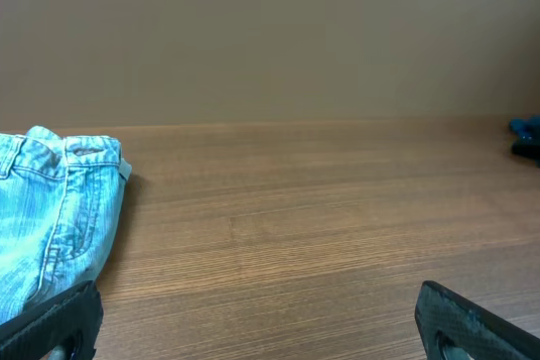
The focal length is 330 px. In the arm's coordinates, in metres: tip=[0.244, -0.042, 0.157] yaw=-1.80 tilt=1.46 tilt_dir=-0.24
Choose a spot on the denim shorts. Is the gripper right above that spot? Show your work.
Denim shorts: at (31, 186)
Where the gripper would land: below the image
Gap right in the image ≈ -0.229 m
Gap up in the image ≈ 0.219 m
Image right, in the arm's axes = (cos(yaw), sin(yaw)) = (cos(-1.80), sin(-1.80)) = (-0.227, -0.974)
Image up, in the arm's axes = (-sin(yaw), cos(yaw)) = (0.974, -0.227)
Move = gap right * image right + gap up * image up = -0.229 * (-0.227, -0.974) + 0.219 * (0.974, -0.227) = (0.265, 0.173) m
Target = tip + move = (0.244, -0.042) + (0.265, 0.173) = (0.509, 0.131) m
Length of the move = sqrt(0.265^2 + 0.173^2) = 0.316 m
Lined up (within 0.02 m)? 0.316 >= 0.02, so no
